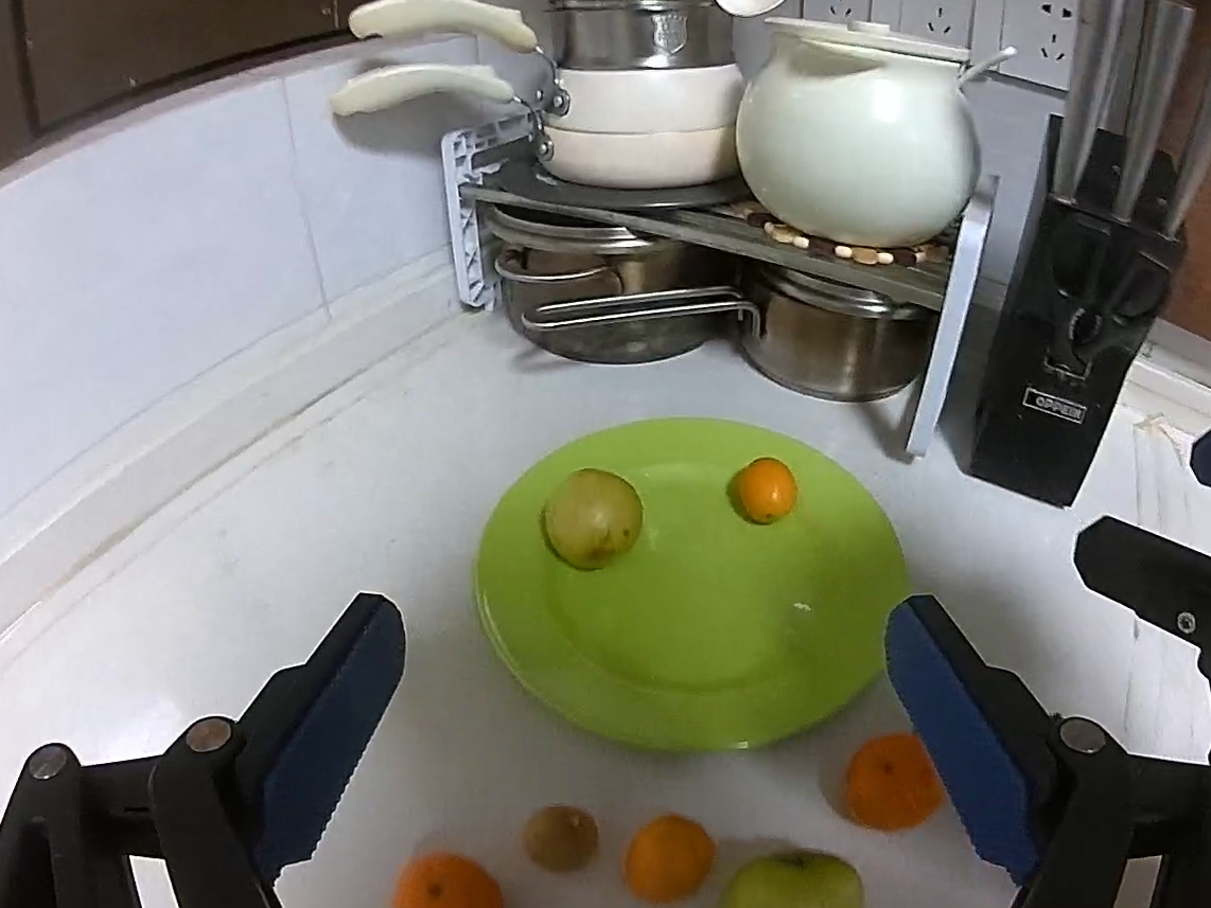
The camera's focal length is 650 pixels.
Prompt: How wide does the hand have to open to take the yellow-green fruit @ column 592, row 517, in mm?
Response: Probably around 52 mm.

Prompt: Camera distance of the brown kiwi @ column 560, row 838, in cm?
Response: Looks like 20.5 cm.

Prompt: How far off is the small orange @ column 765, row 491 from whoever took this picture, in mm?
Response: Roughly 349 mm.

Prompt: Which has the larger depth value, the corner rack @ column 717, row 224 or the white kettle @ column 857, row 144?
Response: I'd go with the corner rack.

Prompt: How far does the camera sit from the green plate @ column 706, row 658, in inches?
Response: Approximately 11.5 in.

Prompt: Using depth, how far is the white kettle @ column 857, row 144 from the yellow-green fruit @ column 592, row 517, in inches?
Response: Approximately 9.4 in.

